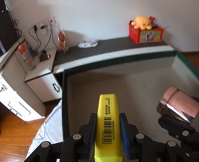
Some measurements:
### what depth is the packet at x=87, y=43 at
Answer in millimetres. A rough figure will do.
1021 mm

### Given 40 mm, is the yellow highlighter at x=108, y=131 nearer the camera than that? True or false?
false

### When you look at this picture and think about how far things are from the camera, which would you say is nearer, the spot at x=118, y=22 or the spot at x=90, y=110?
the spot at x=90, y=110

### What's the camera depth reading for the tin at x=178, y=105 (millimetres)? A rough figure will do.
99 mm

